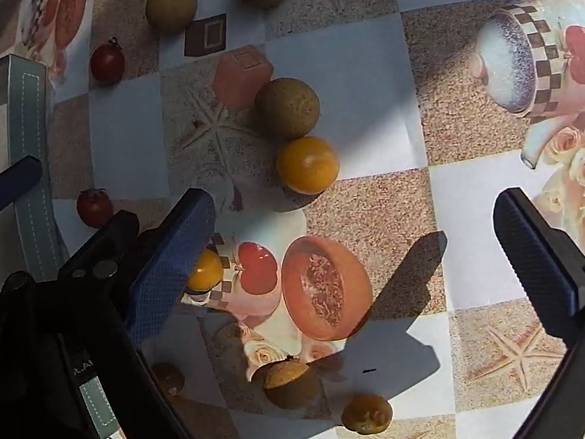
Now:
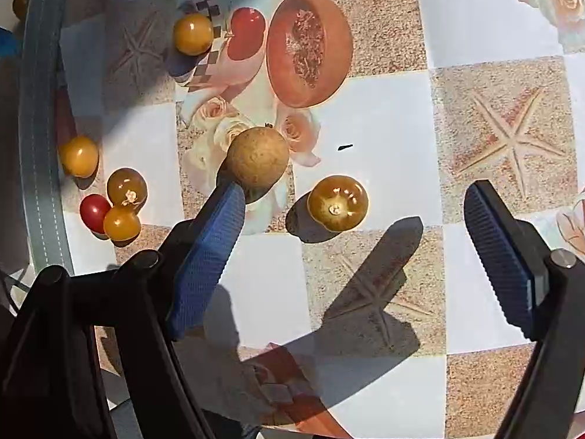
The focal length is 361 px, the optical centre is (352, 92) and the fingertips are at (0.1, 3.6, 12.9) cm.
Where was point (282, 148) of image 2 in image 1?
[310, 367]
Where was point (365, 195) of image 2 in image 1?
[390, 410]
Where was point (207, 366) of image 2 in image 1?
out of view
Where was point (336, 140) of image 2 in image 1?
[361, 365]
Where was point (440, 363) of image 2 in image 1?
out of view
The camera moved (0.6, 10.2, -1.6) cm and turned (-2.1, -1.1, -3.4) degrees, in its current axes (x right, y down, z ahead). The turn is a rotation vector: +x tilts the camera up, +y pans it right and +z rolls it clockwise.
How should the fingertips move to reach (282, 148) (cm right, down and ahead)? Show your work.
Match in image 1: (310, 367)
Lens distortion: too large to triangulate
Depth by eye ≈ 14.2 cm
Right of the camera = (x − centre x) × depth ÷ focal length = (282 − 352) × 14.2 ÷ 361 = -2.8 cm
Down from the camera = (y − centre y) × depth ÷ focal length = (148 − 92) × 14.2 ÷ 361 = 2.2 cm
Offset = (right, down, depth) − fingertips = (-2.8, 2.2, 14.2) − (0.1, 3.6, 12.9) = (-2.9, -1.4, 1.3) cm
Would closing now pinch that exact spot? no
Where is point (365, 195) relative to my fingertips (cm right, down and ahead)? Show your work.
Match in image 1: (390, 410)
Lens distortion: too large to triangulate
Depth by eye ≈ 13.8 cm
Right of the camera = (x − centre x) × depth ÷ focal length = (365 − 352) × 13.8 ÷ 361 = 0.5 cm
Down from the camera = (y − centre y) × depth ÷ focal length = (195 − 92) × 13.8 ÷ 361 = 3.9 cm
Offset = (right, down, depth) − fingertips = (0.5, 3.9, 13.8) − (0.1, 3.6, 12.9) = (0.4, 0.3, 0.9) cm
Would closing now pinch that exact spot? maybe
